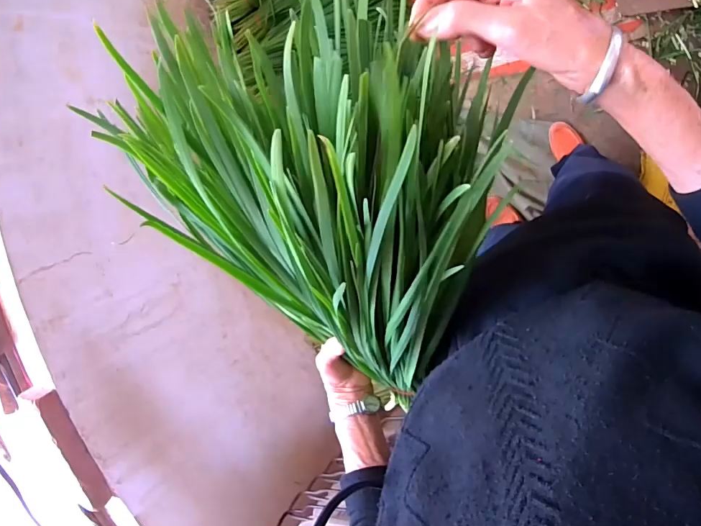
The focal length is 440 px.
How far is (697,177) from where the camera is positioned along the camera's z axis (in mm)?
216

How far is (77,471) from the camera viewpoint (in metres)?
0.601

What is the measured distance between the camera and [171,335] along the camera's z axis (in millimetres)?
906

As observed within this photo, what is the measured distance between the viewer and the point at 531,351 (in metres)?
0.254

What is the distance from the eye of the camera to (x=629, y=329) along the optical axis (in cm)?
20.5

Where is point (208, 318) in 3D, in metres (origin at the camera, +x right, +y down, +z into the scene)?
(-0.344, 0.136, 1.020)

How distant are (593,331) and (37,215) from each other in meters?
0.856

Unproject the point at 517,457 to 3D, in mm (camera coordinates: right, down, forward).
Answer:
(77, 97, 189)

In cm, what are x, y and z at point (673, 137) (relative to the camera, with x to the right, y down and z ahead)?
(19.2, -7.3, 20.5)

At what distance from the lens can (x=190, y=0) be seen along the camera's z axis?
1.096 meters

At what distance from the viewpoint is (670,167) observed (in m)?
0.231

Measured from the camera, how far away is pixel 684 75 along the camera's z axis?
893 millimetres

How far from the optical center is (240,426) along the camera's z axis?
1.003 m
